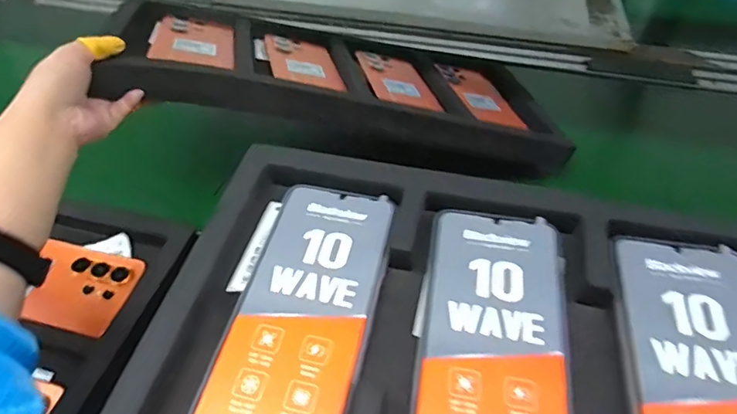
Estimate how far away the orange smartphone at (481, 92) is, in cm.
63.7
